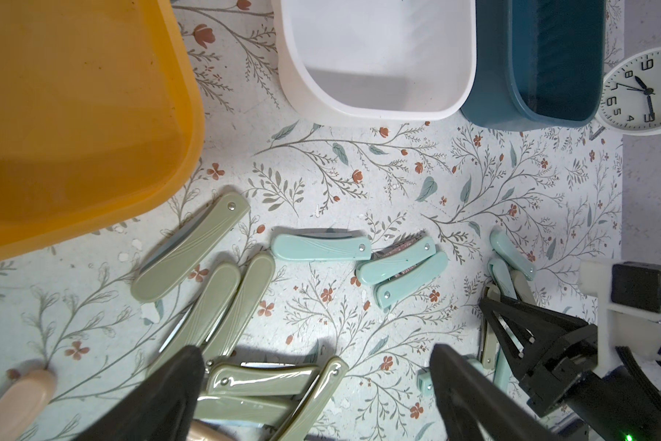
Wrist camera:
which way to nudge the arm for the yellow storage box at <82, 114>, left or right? To bring the tool in line with the yellow storage box at <82, 114>, nudge it left.
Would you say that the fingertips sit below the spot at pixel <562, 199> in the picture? Yes.
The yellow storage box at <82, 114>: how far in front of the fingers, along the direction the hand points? The approach depth from the fingertips to the yellow storage box at <82, 114> is about 4.5 inches.
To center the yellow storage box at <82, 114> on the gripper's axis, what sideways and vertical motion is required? To center the yellow storage box at <82, 114> on the tool axis, the gripper moves 6.3 inches to the left and 2.8 inches up.
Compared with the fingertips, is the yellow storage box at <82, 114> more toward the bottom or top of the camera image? The yellow storage box at <82, 114> is closer to the top edge than the fingertips.
